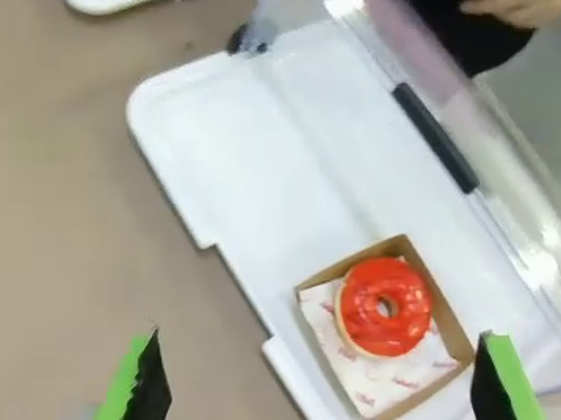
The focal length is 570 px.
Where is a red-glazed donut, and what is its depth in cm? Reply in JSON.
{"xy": [386, 303], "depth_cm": 52.2}
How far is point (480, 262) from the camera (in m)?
0.59
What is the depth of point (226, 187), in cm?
54.3
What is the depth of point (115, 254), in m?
0.49
